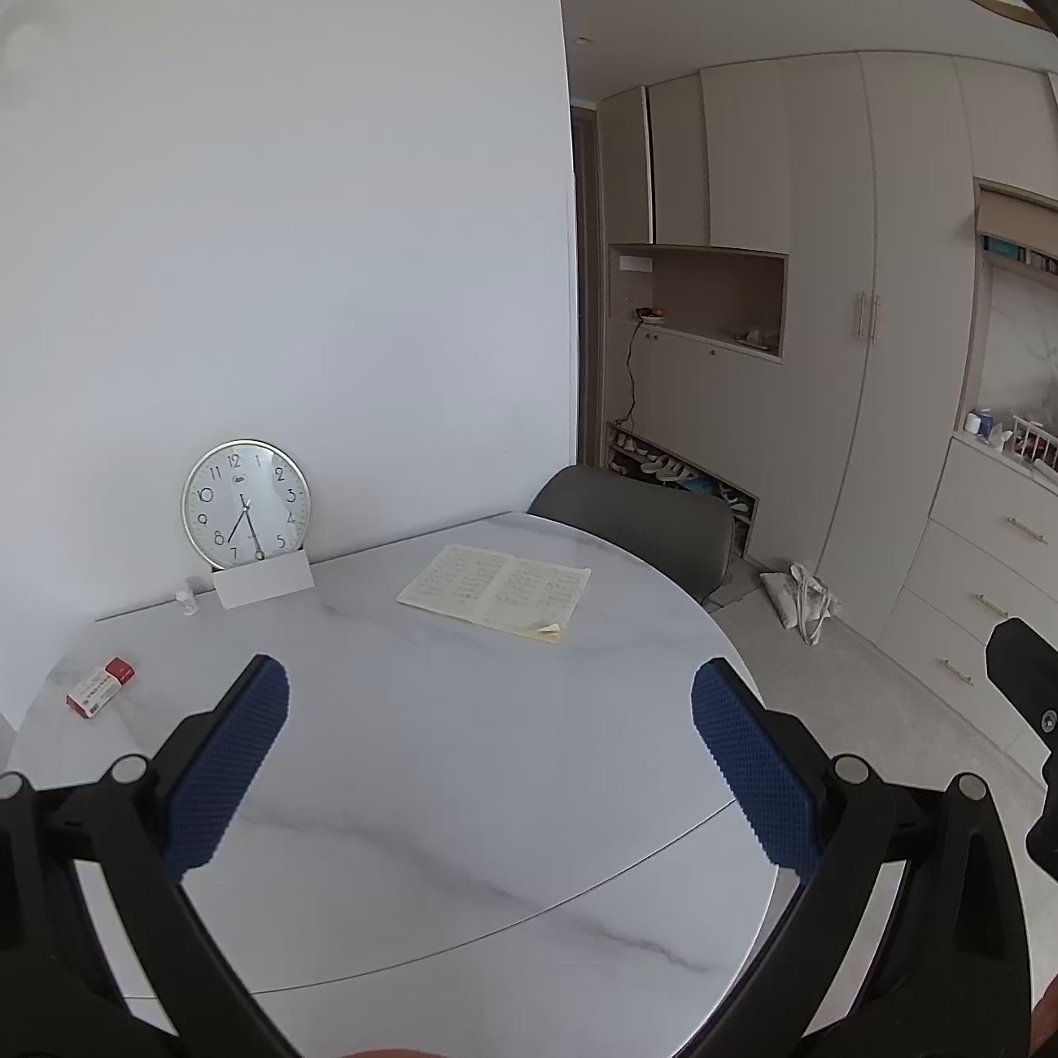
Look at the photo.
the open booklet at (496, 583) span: 0.31 metres.
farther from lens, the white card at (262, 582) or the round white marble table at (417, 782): The white card.
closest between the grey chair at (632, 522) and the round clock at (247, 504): The round clock.
